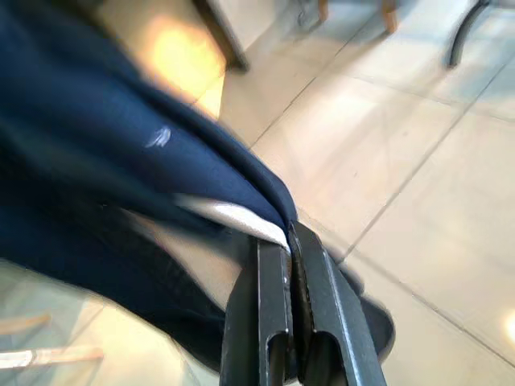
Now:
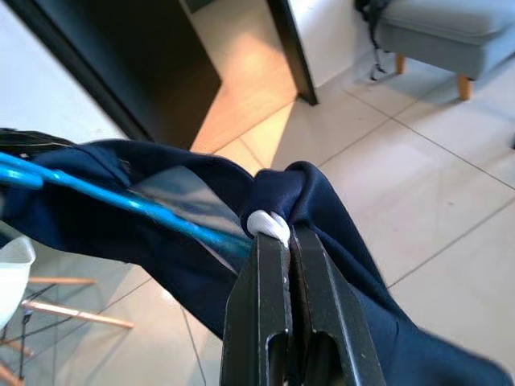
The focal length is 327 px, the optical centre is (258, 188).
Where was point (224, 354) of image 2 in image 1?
on the gripper
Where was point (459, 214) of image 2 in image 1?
[412, 143]
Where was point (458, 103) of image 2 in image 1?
[386, 36]
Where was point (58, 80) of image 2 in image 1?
out of view
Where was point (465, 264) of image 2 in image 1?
[430, 191]
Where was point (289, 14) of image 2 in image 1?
out of view
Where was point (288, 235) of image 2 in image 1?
moved
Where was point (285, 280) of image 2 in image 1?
on the gripper
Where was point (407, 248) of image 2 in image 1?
[371, 190]
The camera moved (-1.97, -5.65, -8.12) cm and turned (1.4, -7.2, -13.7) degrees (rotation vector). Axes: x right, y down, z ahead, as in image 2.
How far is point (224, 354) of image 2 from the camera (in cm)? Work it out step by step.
In image 1: it moves with the camera, so can't triangulate
Depth by eye ≈ 6.9 cm
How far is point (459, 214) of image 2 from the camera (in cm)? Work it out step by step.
In image 1: (412, 143)
Lens distortion: small
With the camera's turn undone = (412, 143) rotated by (-1.4, 7.2, 13.7) degrees = (471, 194)
Disparity in y = 194 − 214 = -20 px
Pixels from centre = 194 − 188 = 6 px
Depth = (focal length × move down − pixels from centre × move ahead) / disparity = (327 × (-5.65) − 6 × (-8.12)) / (-20) = (-1847.55 − (-48.72)) / (-20) = -1798.83 / (-20) = 89.9 cm
